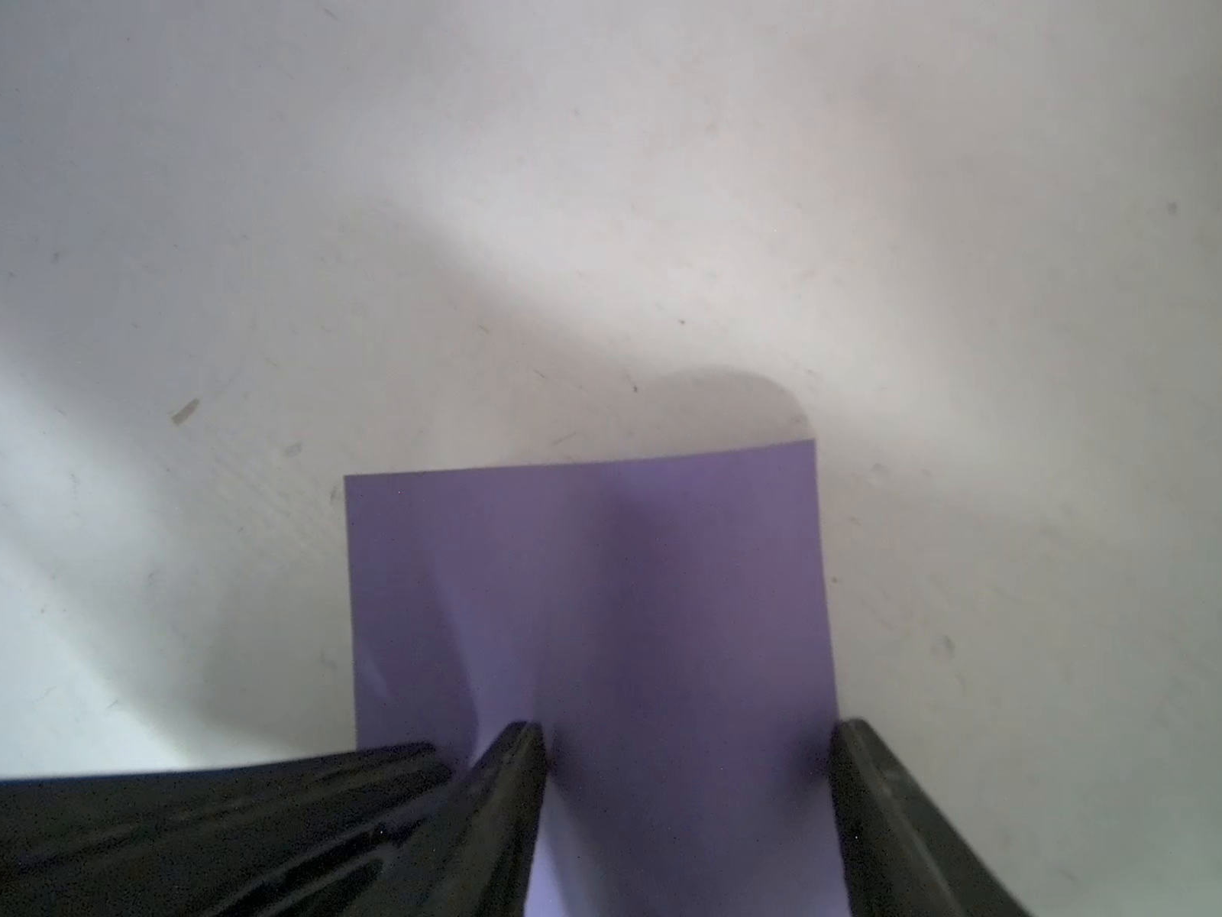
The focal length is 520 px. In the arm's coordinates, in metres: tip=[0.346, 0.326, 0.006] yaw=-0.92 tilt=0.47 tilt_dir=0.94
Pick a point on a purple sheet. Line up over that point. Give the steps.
Purple sheet: at (600, 600)
Where the gripper would land: (685, 747)
Gap right in the image ≈ -0.014 m
Gap up in the image ≈ 0.027 m
Image right, in the arm's axes = (cos(yaw), sin(yaw)) = (cos(-0.92), sin(-0.92)) = (0.606, -0.796)
Image up, in the arm's axes = (-sin(yaw), cos(yaw)) = (0.796, 0.606)
Move = gap right * image right + gap up * image up = -0.014 * (0.606, -0.796) + 0.027 * (0.796, 0.606) = (0.013, 0.028) m
New position = tip + move = (0.346, 0.326) + (0.013, 0.028) = (0.359, 0.354) m
Distance to move = sqrt(0.013^2 + 0.028^2) = 0.031 m
Lined up to begin with (within 0.02 m)? 0.031 >= 0.02, so no
